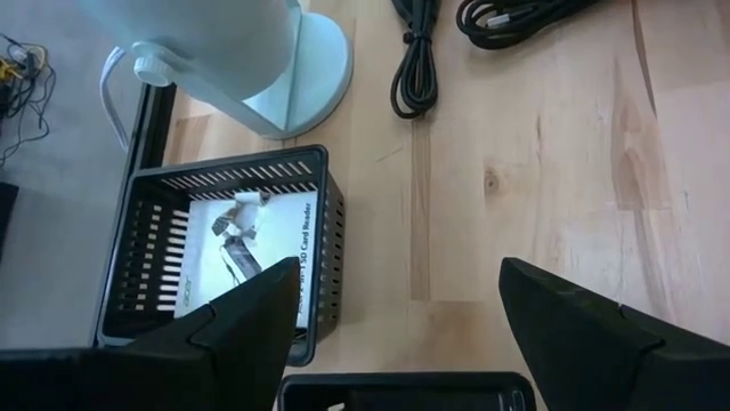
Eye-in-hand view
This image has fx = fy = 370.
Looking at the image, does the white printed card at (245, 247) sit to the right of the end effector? No
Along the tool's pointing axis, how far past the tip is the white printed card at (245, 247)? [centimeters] Around 12.1 centimeters to go.
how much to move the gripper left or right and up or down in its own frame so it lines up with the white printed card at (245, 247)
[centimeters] It's 9.0 centimeters left and 5.0 centimeters down.
